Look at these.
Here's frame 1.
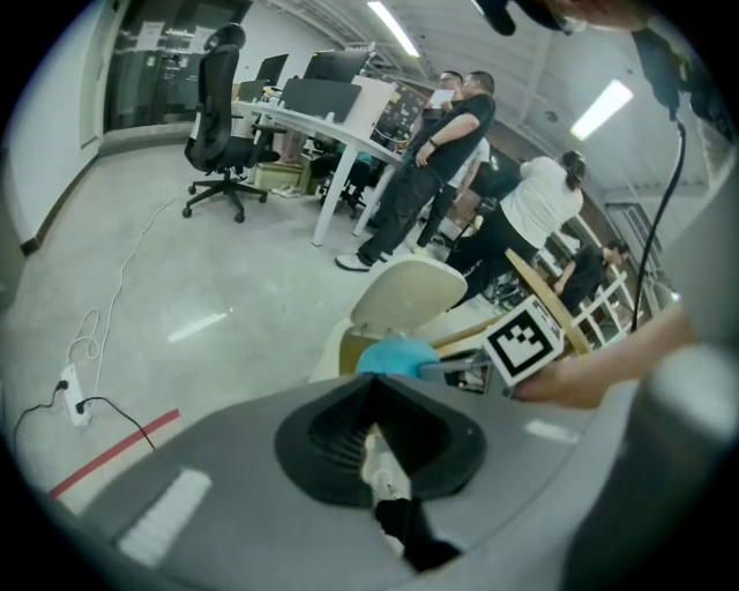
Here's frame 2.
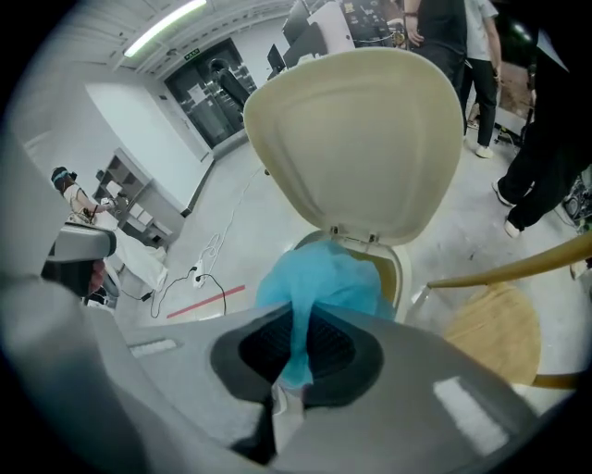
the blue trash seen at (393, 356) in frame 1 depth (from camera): 28 centimetres
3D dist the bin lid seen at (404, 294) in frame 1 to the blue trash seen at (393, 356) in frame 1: 11 centimetres
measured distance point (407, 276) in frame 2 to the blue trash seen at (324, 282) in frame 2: 15 centimetres
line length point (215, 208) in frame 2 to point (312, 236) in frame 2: 153 centimetres
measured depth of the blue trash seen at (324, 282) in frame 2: 10 centimetres
